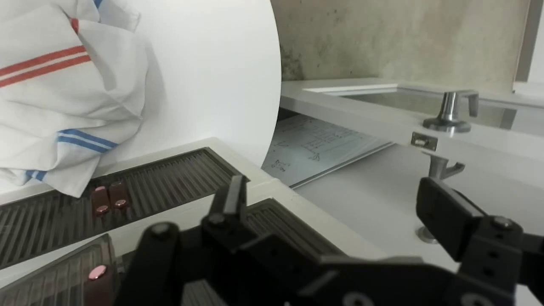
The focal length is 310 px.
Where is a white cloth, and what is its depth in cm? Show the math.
Location: (72, 73)
Endpoints: (73, 19), (73, 196)
Span in the image = 196 - 19 = 177 px
Real span ≈ 27.0 cm
Depth = focal length · real span / span in the image = 310 · 27.0 / 177 = 47.3 cm
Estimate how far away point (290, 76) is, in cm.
158.1
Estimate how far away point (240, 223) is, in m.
0.114
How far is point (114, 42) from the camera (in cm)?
49.5
